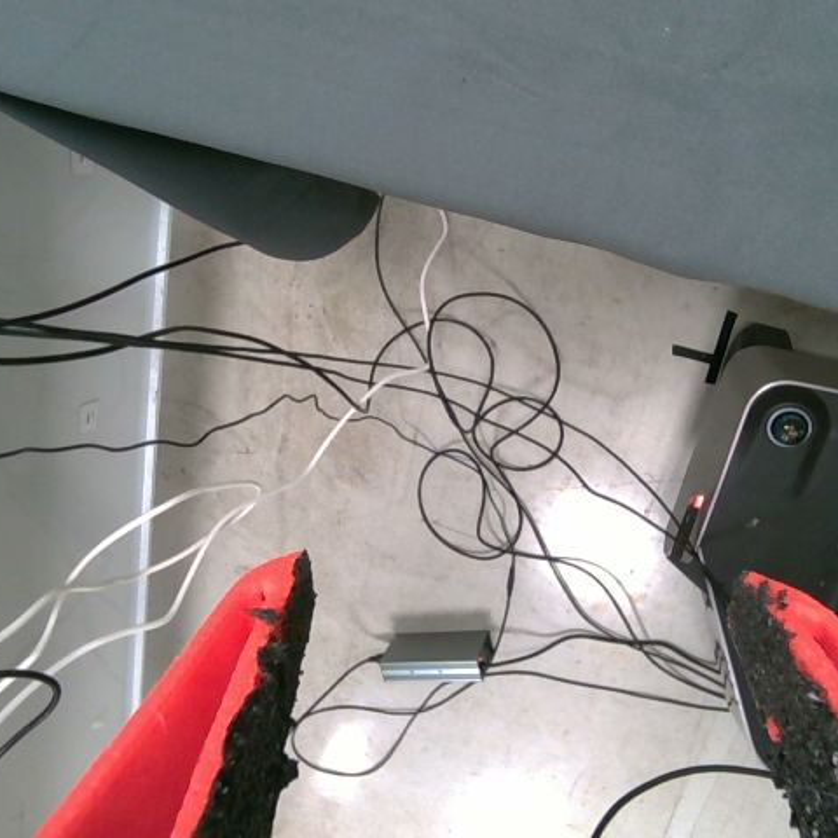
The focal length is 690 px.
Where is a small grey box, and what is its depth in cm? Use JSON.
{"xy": [423, 655], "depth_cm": 138.5}
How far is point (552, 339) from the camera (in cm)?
118.2
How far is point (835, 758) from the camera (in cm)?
7.2
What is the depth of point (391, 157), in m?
0.249
